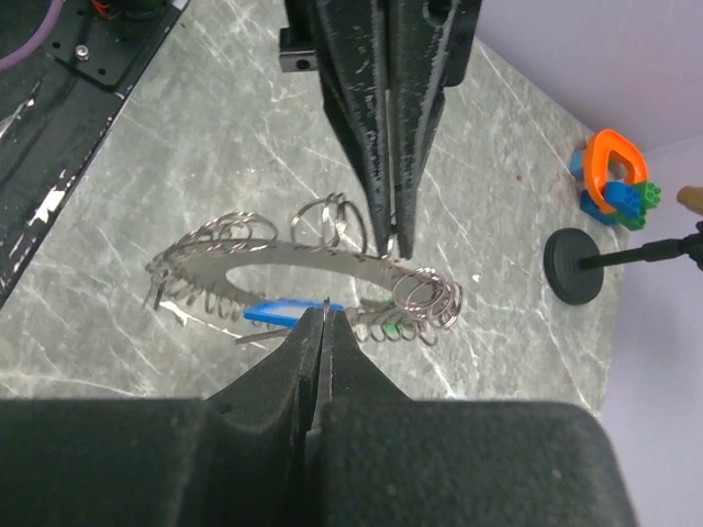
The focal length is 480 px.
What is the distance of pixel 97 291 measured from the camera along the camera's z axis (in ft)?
1.314

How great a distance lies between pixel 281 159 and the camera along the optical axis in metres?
0.502

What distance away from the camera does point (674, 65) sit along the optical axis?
0.663 m

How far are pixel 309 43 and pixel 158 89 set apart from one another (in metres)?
0.319

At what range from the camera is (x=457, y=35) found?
0.594 ft

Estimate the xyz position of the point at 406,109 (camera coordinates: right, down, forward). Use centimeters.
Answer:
(1.8, -4.9, 15.1)

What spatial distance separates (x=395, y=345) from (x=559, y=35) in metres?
0.502

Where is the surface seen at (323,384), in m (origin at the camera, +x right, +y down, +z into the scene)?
(-0.005, 0.022, 0.087)

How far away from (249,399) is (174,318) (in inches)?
14.86

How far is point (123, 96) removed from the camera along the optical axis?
43.5 cm

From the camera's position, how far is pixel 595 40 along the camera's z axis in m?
0.665

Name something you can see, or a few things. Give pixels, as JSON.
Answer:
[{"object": "ring", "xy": [230, 254]}]

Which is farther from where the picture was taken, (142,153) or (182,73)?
(182,73)

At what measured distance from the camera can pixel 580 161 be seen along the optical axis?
723mm

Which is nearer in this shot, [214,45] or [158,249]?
[158,249]

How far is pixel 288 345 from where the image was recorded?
109mm

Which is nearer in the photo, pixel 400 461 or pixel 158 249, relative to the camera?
pixel 400 461

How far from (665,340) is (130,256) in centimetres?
67.6
